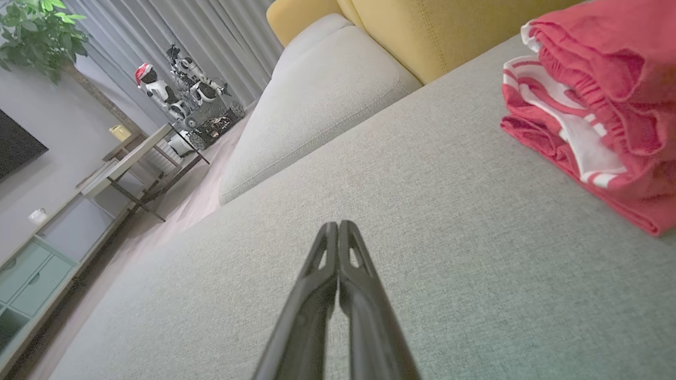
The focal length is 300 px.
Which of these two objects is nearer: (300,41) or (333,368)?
(333,368)

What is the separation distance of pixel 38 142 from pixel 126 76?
155.9 centimetres

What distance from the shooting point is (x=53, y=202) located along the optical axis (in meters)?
2.306

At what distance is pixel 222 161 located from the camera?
2472mm

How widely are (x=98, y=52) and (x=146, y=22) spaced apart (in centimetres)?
72.5

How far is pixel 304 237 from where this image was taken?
11.78 inches

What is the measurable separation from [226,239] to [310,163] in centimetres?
15.9

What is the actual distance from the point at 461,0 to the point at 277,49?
347.1 cm

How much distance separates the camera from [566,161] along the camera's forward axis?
0.197 m

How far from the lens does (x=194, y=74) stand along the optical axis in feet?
10.610

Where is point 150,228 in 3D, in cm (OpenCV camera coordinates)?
(-143.3, 29.5, 221.2)

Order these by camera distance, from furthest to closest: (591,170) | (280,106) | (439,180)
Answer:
(280,106) → (439,180) → (591,170)

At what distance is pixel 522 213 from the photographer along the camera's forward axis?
195 mm

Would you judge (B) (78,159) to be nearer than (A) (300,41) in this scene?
No

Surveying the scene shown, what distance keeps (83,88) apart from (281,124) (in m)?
3.619

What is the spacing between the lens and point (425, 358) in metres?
0.167

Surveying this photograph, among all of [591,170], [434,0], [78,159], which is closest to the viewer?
[591,170]

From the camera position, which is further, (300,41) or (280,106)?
(300,41)

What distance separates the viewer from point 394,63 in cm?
72.7

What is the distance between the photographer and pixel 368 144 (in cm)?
37.6

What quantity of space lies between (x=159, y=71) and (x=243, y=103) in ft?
3.380

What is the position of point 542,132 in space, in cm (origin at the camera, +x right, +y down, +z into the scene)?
(14.5, -4.1, 21.2)

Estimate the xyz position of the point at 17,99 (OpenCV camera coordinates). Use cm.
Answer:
(-278.9, -79.6, 245.5)
